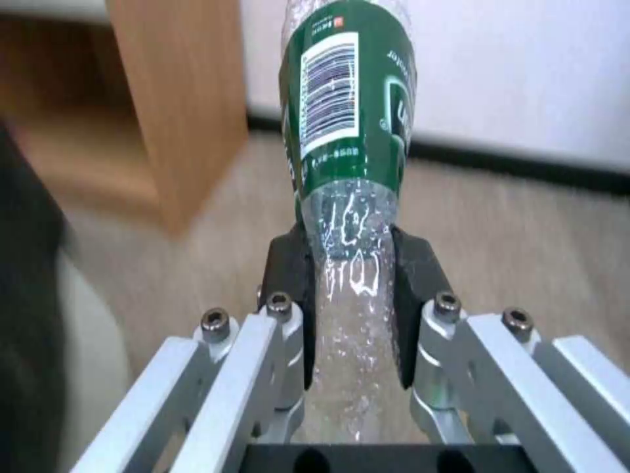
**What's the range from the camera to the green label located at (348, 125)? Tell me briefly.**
116 millimetres or so.

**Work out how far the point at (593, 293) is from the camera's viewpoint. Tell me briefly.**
The camera is 546 millimetres from the point at (593, 293).

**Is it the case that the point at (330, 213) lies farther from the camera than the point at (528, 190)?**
No

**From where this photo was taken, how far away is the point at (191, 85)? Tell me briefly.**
Looks like 526 millimetres.

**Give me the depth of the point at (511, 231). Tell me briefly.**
Somewhere near 646 millimetres.

